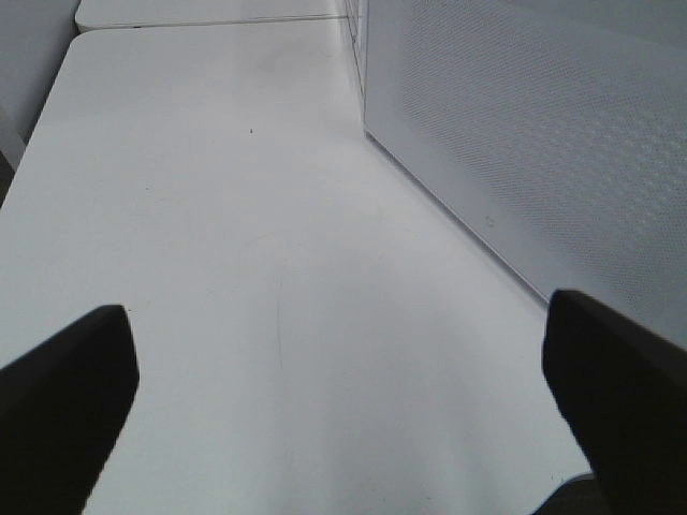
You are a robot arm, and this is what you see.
**Question:** Which one is deeper in the image, the surface at <29, 325> or the surface at <259, 200>?
**Answer:** The surface at <259, 200>

**Question:** What is the Euclidean distance between the surface at <466, 284> and the surface at <259, 200>?
**Answer:** Around 20.2 cm

**Question:** From the surface at <345, 356>, how far is the surface at <672, 332>?
**Answer:** Around 20.9 cm

**Question:** Could you estimate how far the surface at <466, 284> is from the camera?
**Answer:** Around 43.2 cm

**Question:** the depth at the surface at <345, 356>?
**Answer:** Around 39.2 cm

**Question:** Find which of the surface at <134, 251> and the surface at <672, 332> lies farther from the camera.
**Answer:** The surface at <134, 251>

